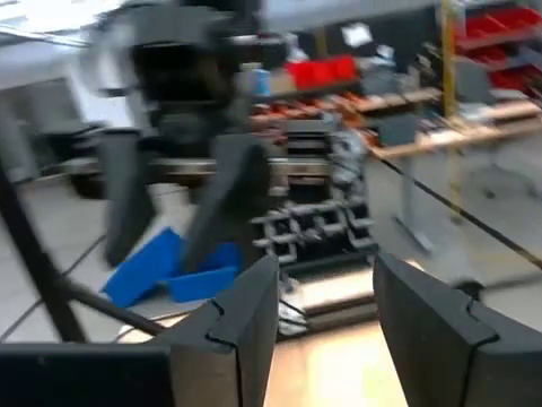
| Euclidean distance the surface at <171, 241> to the surface at <328, 250> | 1.2 m |
| measured depth of the surface at <268, 170> | 0.2 m |
| the surface at <328, 250> depth estimate | 2.6 m |
| camera-to-surface at <413, 137> distance | 2.5 m |
| depth difference (the surface at <332, 218> farther than the surface at <71, 335>) | 1.9 m |
